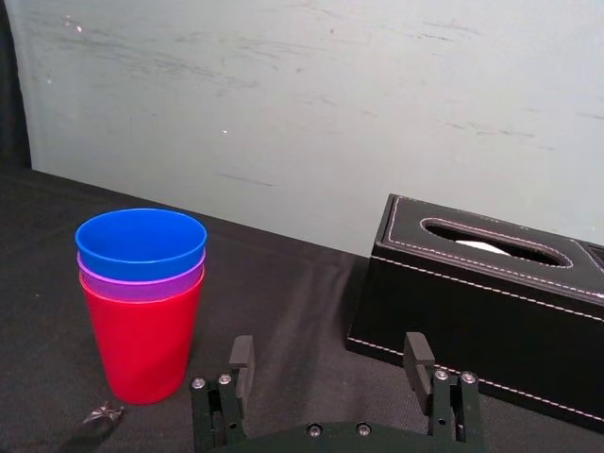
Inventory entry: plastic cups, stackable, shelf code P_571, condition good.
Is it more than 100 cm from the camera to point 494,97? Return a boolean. False
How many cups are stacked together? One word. Three
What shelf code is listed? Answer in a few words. P_571
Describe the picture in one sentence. A stack of colourful plastic cups stands on a black cloth beside a black stitched tissue box, with a gripper's jaws in the foreground and a pale grey panel behind.
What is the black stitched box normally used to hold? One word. Tissues
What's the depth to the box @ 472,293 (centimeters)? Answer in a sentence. The range from the camera to the box @ 472,293 is 24.4 cm.
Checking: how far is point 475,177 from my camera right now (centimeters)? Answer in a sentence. The estimated depth of point 475,177 from the camera is 66.0 cm.
